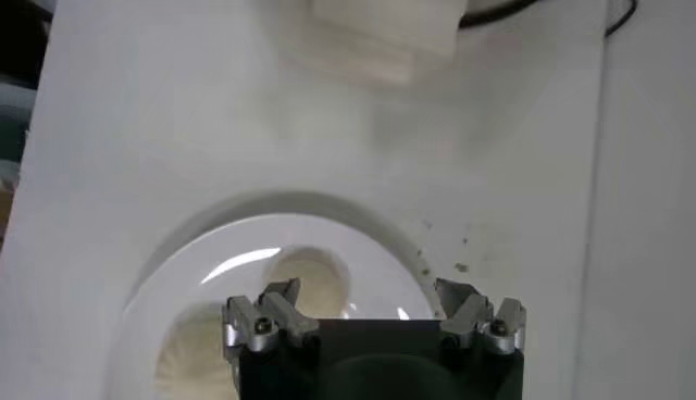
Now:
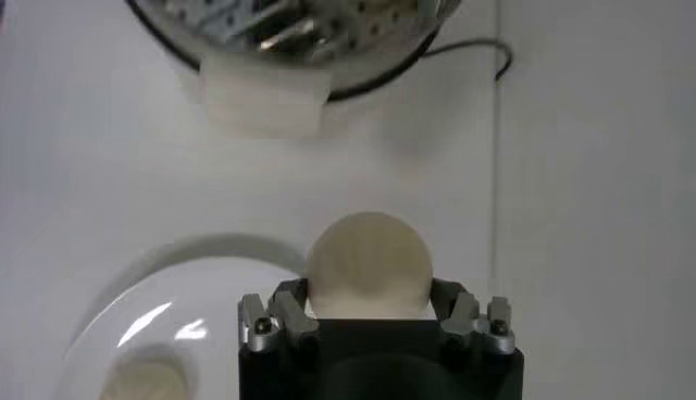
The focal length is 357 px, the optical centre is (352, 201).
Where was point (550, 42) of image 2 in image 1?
out of view
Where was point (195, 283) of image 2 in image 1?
[264, 239]
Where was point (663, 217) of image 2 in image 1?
out of view
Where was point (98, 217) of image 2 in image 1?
[162, 159]
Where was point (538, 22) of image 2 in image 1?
out of view
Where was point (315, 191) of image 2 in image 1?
[398, 148]
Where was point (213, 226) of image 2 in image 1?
[285, 179]
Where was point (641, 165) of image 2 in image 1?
out of view
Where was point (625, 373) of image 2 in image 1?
out of view
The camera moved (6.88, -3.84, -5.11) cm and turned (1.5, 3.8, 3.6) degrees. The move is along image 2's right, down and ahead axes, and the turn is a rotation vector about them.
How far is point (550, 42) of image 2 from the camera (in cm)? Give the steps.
Same point in image 1: out of view, so can't triangulate
Depth by eye ≈ 56.5 cm
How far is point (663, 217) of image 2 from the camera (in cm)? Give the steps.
Same point in image 1: out of view, so can't triangulate
Depth by eye ≈ 58.6 cm
